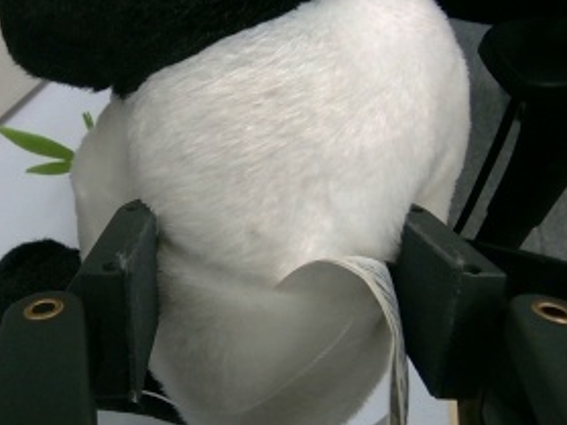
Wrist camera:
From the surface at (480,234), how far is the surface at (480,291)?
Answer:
58.2 cm
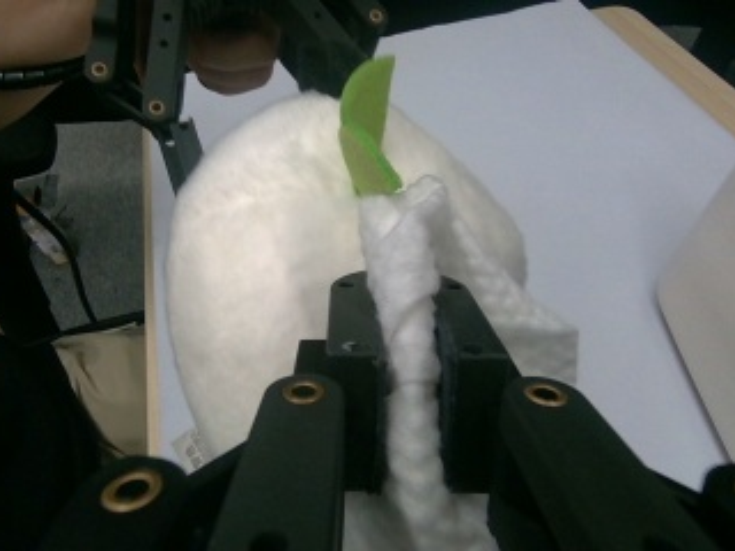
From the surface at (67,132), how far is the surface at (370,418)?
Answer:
182.7 cm
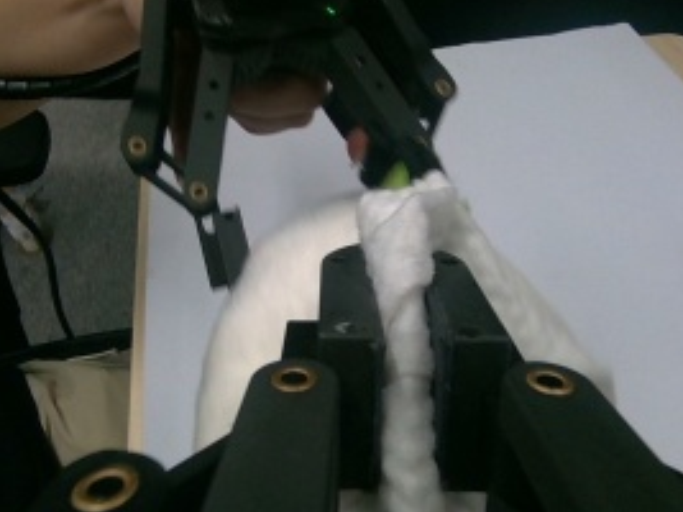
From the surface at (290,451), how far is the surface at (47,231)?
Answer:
142.5 cm
